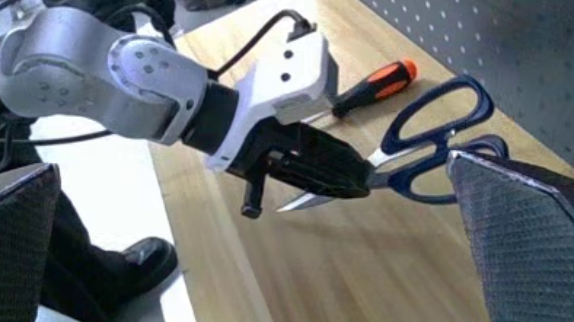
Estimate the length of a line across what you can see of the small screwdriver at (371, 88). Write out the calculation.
Real span ~ 8.4 cm
Edges: (332, 108), (415, 67)
Apparent span = sqrt((415 - 332)**2 + (108 - 67)**2) = 93 px
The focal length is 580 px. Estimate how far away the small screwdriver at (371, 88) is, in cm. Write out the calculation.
Distance = focal length * real span / apparent span = 580 * 8.4 / 93 = 52.4 cm
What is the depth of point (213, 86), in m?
0.381
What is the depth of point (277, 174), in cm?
40.2
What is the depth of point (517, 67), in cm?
41.8
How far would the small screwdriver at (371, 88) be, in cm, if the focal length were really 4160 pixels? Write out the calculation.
Distance = focal length * real span / apparent span = 4160 * 8.4 / 93 = 375.7 cm
